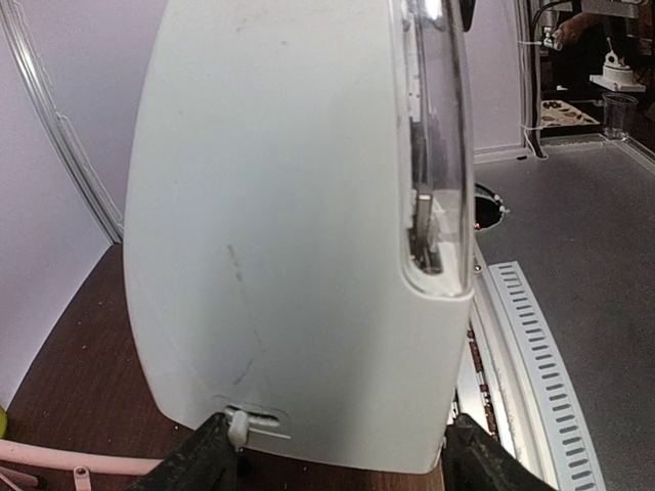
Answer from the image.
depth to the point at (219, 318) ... 79 mm
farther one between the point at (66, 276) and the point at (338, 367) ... The point at (66, 276)
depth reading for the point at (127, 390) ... 377 mm
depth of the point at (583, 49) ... 841 mm
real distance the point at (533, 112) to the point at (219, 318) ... 697 mm
